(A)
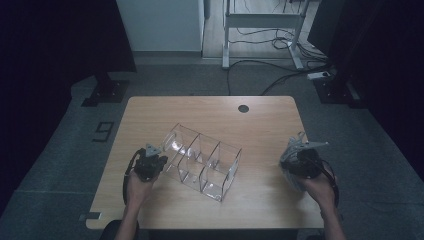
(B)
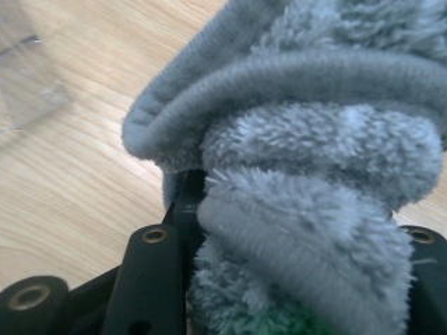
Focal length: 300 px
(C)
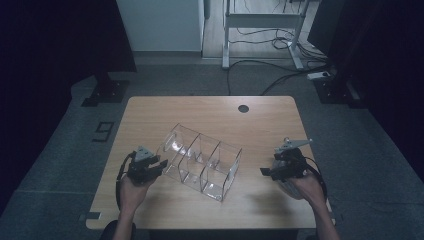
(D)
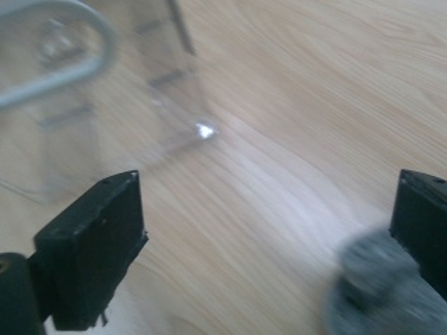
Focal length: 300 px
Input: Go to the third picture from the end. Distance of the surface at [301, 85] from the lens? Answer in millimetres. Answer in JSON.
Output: {"answer_mm": 63}
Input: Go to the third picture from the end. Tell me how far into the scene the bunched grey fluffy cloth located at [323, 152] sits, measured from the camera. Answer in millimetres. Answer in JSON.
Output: {"answer_mm": 61}
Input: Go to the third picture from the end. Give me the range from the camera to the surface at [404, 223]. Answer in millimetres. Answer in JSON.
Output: {"answer_mm": 172}
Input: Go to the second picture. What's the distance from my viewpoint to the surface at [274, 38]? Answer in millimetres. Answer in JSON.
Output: {"answer_mm": 65}
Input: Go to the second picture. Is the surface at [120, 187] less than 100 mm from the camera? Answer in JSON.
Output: {"answer": false}
